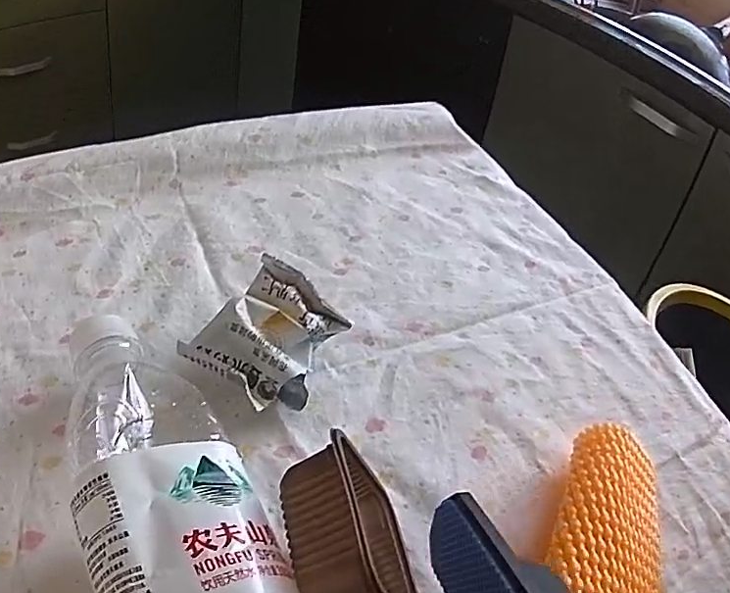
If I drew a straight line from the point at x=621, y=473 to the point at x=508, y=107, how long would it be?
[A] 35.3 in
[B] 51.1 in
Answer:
A
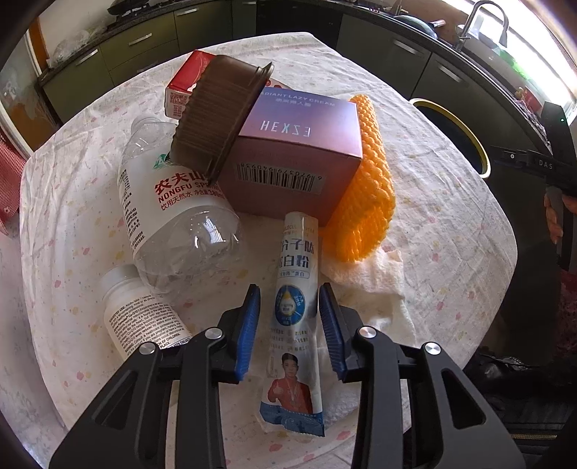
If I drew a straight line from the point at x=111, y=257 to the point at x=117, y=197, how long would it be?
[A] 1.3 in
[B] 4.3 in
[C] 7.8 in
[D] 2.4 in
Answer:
D
